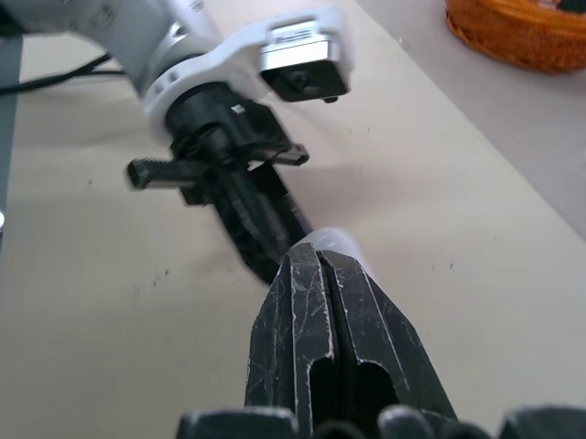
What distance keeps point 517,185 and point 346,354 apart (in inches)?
11.43

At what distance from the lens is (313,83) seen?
0.178m

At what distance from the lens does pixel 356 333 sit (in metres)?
0.063

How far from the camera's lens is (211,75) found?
0.589ft

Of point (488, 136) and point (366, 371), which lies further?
point (488, 136)

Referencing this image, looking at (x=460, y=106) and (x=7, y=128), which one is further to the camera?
(x=460, y=106)

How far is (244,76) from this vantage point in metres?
0.186

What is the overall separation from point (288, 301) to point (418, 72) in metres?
0.375

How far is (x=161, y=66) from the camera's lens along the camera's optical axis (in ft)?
0.635

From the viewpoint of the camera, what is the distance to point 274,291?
0.244 ft

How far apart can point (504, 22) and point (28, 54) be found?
45.7 centimetres

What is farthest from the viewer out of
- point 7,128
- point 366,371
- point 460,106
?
point 460,106

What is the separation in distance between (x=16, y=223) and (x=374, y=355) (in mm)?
253

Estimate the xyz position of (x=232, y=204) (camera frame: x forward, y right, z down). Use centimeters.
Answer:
(17.3, -3.0, -0.8)

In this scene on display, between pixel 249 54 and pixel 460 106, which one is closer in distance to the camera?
pixel 249 54

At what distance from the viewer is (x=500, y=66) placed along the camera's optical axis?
15.85 inches

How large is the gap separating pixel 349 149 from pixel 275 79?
0.124m

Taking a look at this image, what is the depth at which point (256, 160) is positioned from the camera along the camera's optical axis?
0.186 m

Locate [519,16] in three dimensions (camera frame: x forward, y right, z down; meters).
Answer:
(0.340, 0.217, -0.198)

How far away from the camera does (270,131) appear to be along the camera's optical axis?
0.184 metres

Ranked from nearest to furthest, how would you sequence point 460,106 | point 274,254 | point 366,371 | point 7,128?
1. point 366,371
2. point 274,254
3. point 7,128
4. point 460,106

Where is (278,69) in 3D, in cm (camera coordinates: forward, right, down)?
(17.0, -0.8, -7.3)

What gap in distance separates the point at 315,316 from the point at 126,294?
17.4 centimetres
